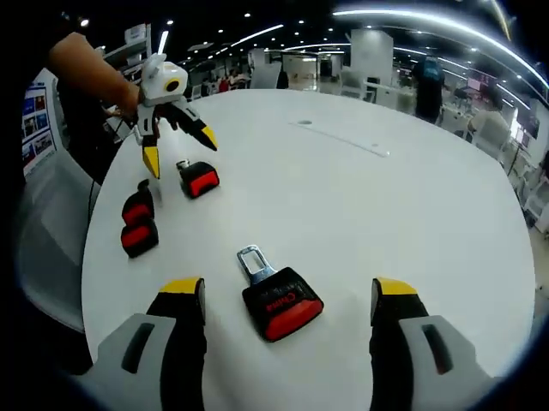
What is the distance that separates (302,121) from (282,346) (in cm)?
53.9

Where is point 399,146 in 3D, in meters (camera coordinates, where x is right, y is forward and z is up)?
(0.289, 0.356, 0.139)

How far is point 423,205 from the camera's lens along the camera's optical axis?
0.679ft

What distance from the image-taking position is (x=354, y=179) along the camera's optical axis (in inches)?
10.32

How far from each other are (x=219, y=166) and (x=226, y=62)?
622.7 centimetres

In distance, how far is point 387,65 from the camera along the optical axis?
2469 millimetres

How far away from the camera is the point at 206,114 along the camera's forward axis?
0.75 metres

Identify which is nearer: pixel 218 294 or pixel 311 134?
pixel 218 294

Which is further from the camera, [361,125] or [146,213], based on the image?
[361,125]

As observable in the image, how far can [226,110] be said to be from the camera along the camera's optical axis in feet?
2.41

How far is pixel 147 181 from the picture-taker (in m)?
0.31

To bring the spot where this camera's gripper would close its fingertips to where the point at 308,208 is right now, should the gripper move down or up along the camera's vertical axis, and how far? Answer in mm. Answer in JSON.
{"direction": "up", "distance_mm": 57}

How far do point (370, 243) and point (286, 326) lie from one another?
122 mm

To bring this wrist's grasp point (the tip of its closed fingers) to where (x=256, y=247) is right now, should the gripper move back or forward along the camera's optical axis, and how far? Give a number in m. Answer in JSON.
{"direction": "forward", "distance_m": 0.055}

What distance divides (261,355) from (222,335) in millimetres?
36

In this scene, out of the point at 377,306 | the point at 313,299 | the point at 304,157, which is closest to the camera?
the point at 377,306

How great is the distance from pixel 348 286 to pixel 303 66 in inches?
231.61

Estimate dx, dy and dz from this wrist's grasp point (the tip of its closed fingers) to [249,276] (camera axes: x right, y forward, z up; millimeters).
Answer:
(-32, 29, -3)

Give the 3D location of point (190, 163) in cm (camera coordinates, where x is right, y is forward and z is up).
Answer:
(-19.1, 35.2, 8.8)

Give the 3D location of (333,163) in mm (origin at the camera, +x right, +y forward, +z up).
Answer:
(93, 301, 71)

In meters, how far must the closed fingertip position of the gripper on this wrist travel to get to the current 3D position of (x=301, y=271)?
0.04

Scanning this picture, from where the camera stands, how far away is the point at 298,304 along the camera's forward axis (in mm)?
116

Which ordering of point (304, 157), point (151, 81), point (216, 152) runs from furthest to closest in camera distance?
point (216, 152), point (304, 157), point (151, 81)

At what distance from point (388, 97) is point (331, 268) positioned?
283.8 cm

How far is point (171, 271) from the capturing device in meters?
0.16

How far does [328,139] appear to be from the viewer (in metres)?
0.39
